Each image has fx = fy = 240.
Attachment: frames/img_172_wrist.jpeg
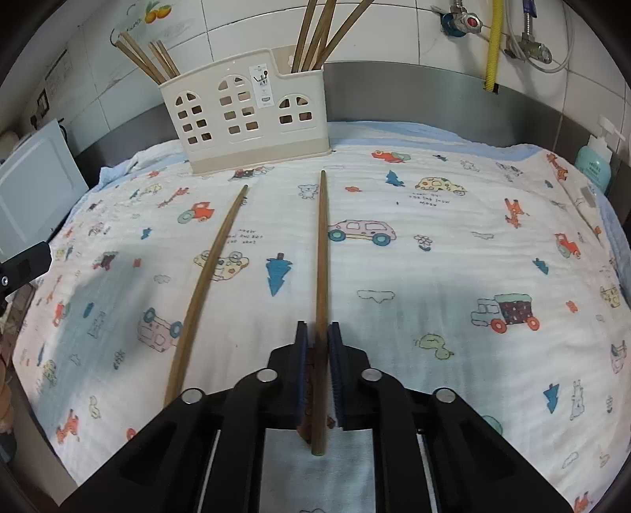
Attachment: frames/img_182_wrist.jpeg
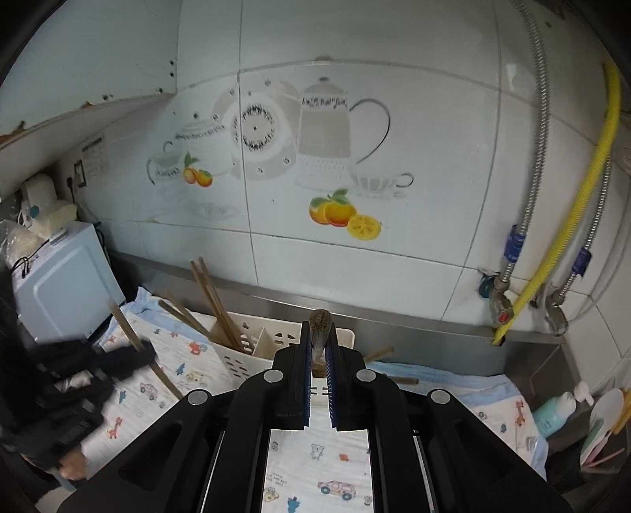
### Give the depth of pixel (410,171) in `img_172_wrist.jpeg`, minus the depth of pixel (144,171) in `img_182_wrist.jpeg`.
-0.136 metres

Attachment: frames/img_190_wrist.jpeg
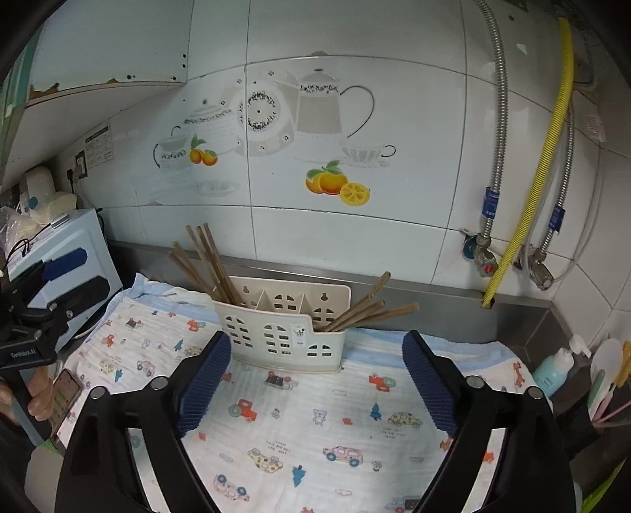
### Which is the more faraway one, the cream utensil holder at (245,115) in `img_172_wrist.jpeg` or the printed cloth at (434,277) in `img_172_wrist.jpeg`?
the cream utensil holder

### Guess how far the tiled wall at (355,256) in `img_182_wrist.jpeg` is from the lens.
approximately 0.350 metres

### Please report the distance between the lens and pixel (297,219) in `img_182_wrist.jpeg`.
approximately 0.342 metres

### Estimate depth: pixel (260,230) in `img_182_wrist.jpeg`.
approximately 0.371 metres

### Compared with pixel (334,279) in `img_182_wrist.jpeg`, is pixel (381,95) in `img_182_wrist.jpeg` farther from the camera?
no

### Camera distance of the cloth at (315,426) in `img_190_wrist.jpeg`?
approximately 0.298 metres

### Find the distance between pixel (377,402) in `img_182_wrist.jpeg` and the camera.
approximately 0.066 metres

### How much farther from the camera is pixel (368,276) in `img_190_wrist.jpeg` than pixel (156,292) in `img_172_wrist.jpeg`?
0.262 metres

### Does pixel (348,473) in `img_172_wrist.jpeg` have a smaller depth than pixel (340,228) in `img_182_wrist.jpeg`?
yes

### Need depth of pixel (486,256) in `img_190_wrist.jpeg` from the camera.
approximately 0.283 metres

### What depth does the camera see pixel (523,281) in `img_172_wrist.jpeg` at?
approximately 0.130 metres

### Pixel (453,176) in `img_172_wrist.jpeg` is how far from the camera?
approximately 0.219 metres

